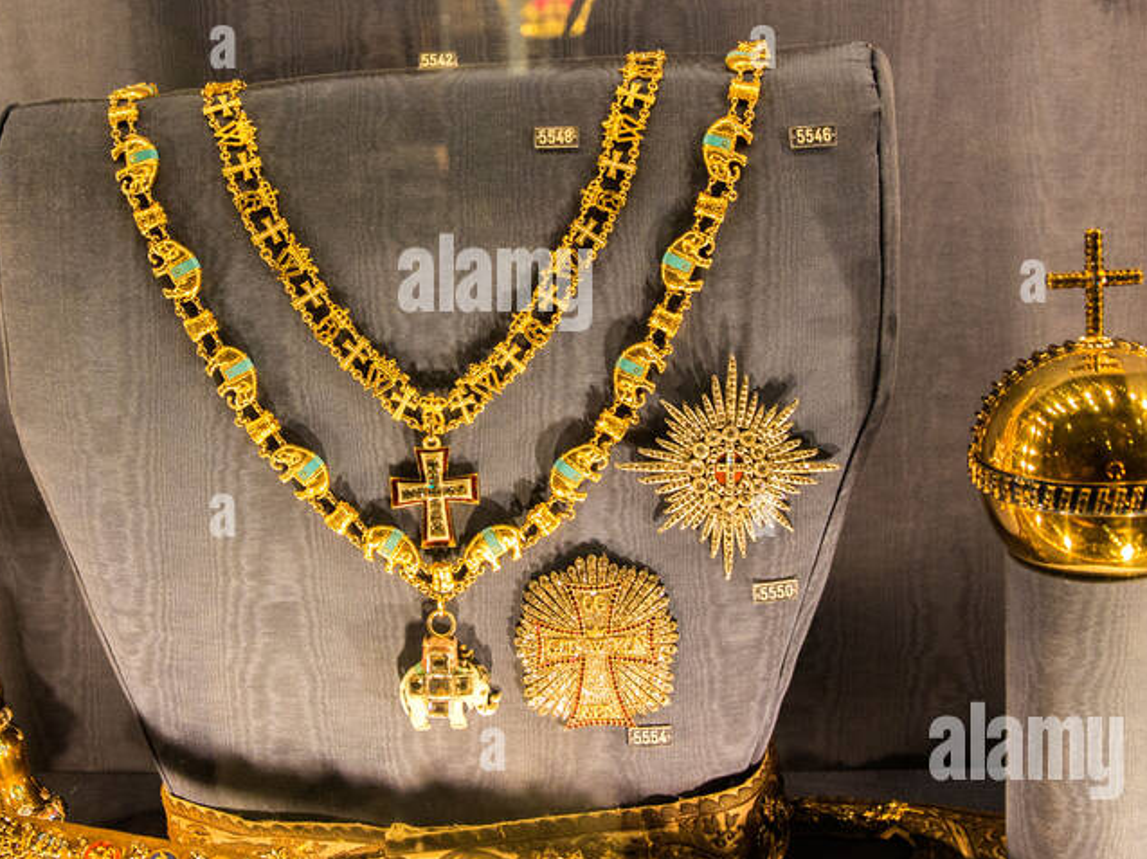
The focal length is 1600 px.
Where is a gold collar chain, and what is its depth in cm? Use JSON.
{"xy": [575, 458], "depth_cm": 92.1}
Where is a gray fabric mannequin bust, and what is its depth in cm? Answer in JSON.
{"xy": [267, 566], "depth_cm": 97.1}
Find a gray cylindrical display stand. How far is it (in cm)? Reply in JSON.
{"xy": [1088, 813], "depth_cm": 88.0}
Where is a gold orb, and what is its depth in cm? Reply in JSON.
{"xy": [1101, 458], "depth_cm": 82.3}
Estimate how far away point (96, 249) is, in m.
0.946
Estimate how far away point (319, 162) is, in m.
0.941
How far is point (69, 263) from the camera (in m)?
0.947
